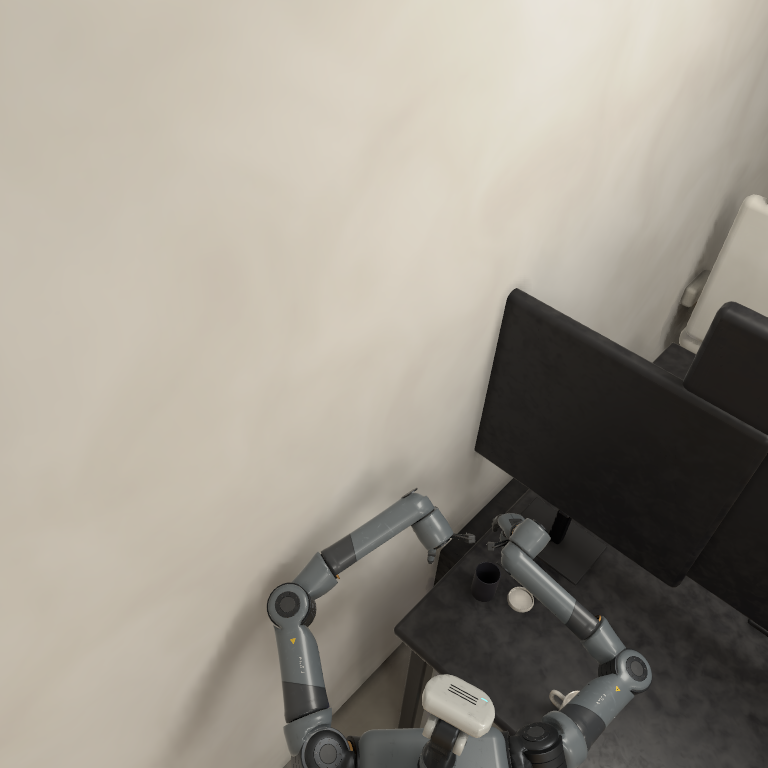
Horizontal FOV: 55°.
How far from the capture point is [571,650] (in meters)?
1.991

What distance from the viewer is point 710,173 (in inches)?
102.71

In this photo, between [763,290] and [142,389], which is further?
[763,290]

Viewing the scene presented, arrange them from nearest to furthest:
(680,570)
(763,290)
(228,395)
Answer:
1. (228,395)
2. (680,570)
3. (763,290)

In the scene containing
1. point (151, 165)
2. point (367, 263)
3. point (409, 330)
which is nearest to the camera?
point (151, 165)

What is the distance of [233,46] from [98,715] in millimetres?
1197

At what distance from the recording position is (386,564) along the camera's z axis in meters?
2.175

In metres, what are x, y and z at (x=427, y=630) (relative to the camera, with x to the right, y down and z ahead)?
(0.119, 0.672, 2.011)

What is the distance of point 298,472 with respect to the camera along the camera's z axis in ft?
4.826

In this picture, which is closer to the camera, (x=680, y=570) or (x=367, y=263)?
(x=367, y=263)

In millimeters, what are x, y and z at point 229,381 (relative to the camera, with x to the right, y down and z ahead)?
(-241, -4, 1147)

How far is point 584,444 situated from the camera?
1887 mm

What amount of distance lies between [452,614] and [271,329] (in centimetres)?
120.4

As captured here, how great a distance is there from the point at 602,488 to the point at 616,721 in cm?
58.5

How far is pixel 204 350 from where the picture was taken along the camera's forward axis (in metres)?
1.065

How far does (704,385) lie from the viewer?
61.49 inches

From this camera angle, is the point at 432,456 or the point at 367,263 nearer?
the point at 367,263

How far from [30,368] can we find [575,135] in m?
1.248

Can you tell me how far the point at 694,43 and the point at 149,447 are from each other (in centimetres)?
166.9

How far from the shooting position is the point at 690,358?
2824 millimetres

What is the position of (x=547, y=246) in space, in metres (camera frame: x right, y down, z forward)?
(0.406, -0.342, 1.831)

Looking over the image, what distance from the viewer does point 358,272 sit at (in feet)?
4.131

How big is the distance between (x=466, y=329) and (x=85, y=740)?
3.774 ft
